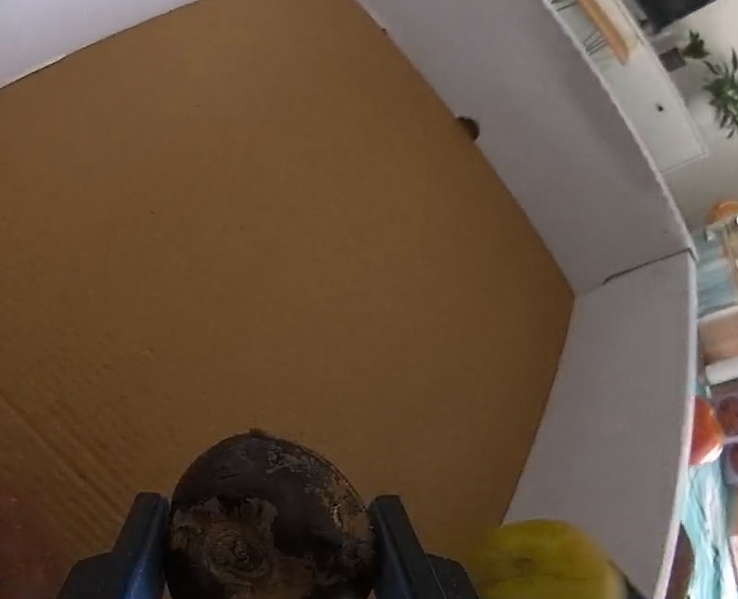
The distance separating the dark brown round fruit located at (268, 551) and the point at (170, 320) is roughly 10.5 cm.
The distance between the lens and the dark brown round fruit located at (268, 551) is 8.7 cm.
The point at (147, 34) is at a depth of 20.2 cm.
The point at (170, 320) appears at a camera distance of 17.4 cm.
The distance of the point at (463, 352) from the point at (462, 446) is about 4.6 cm.
